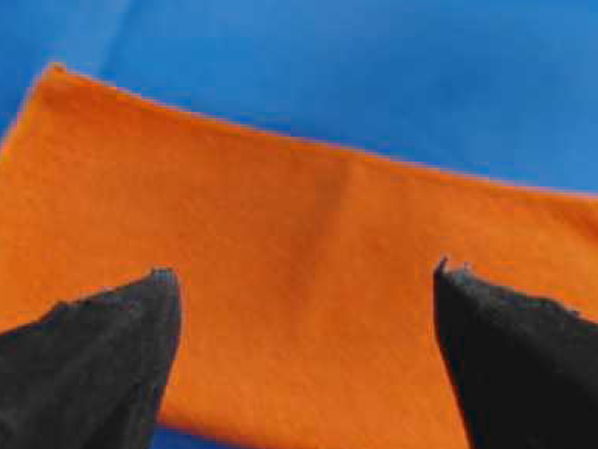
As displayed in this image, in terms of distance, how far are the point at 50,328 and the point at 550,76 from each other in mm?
413

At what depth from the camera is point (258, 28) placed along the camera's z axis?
1.612 ft

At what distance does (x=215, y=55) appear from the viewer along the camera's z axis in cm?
47.6

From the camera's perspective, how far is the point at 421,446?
0.33 m

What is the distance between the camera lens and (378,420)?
339 mm

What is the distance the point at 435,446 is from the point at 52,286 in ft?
0.52

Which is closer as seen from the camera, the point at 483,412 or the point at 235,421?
the point at 483,412

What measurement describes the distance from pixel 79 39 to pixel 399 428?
0.25 meters

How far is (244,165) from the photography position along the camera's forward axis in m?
0.42

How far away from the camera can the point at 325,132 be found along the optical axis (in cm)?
44.7

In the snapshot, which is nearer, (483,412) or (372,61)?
(483,412)

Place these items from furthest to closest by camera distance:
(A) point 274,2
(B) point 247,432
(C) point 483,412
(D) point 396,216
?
1. (A) point 274,2
2. (D) point 396,216
3. (B) point 247,432
4. (C) point 483,412

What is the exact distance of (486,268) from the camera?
0.40 meters

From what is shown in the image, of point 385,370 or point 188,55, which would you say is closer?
point 385,370

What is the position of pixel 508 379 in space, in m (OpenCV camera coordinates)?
(0.024, 0.018, 0.114)

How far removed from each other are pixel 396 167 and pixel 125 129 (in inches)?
4.73

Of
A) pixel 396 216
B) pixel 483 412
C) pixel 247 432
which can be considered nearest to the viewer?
pixel 483 412

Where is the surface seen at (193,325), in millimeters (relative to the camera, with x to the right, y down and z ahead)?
(-39, 38, 368)

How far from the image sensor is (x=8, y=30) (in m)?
0.48

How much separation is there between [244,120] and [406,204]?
0.09m

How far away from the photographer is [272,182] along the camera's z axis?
1.372 feet

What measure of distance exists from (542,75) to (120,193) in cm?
21.4

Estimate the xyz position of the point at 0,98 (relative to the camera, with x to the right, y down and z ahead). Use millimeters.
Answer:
(-135, -57, 445)
